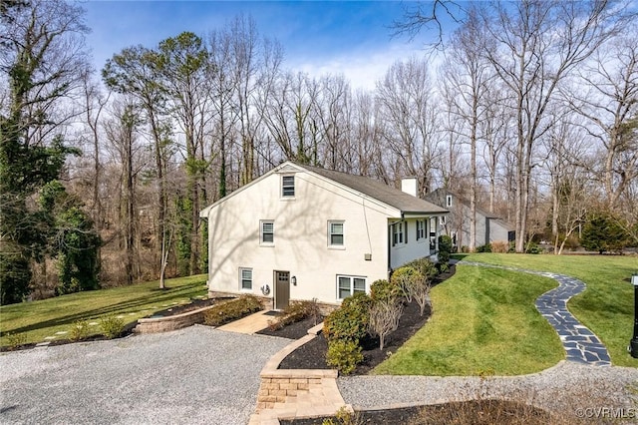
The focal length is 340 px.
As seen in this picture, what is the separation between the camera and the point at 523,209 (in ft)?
88.7

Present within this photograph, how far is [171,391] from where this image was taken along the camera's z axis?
8203mm

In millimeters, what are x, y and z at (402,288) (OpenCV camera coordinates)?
(3045, 2790, 12523)

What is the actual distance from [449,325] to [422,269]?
427cm

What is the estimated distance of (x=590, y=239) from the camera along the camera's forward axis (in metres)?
29.2

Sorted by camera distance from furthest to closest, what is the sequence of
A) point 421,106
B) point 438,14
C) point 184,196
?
1. point 421,106
2. point 184,196
3. point 438,14

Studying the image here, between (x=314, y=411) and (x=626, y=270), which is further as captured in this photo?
(x=626, y=270)

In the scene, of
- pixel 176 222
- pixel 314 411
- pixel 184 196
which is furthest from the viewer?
pixel 184 196

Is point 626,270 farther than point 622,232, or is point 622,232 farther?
point 622,232

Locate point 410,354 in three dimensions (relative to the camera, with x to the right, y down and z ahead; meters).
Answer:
(2.28, 3.54, 8.54)

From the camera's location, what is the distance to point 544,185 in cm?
3497

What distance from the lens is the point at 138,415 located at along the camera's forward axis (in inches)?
284

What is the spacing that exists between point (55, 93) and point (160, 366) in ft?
47.4

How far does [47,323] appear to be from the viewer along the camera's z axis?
14.1 metres

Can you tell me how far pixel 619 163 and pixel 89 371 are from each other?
106ft

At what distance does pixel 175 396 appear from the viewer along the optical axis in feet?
26.1

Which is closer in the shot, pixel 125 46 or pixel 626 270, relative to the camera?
pixel 626 270

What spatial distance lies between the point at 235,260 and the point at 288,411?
10.8m

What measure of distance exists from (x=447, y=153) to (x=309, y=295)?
1072 inches

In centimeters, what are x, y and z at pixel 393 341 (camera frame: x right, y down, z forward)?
(205, 357, 947)

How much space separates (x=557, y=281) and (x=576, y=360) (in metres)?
8.26

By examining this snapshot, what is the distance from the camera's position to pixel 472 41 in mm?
24812

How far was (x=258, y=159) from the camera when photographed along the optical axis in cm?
3247
